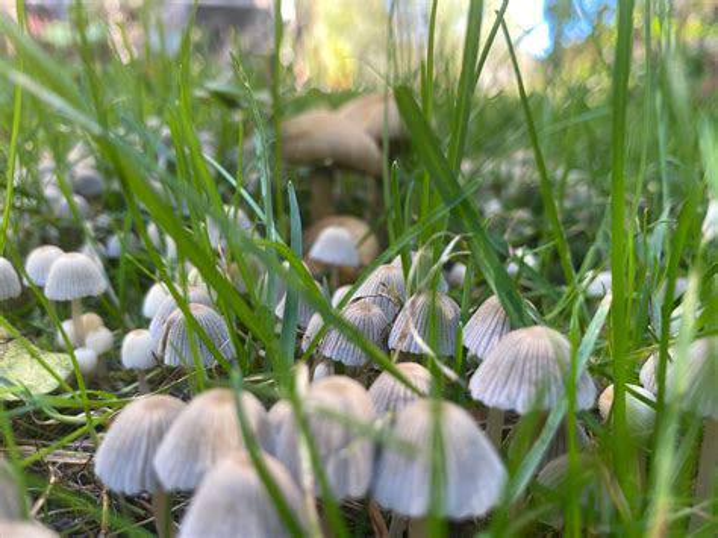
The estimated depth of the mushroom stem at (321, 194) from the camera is 38.8 centimeters.
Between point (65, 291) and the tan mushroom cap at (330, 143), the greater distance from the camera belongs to the tan mushroom cap at (330, 143).
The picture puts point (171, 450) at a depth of 17.6 centimeters.
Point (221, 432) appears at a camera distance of 17.6 centimeters.
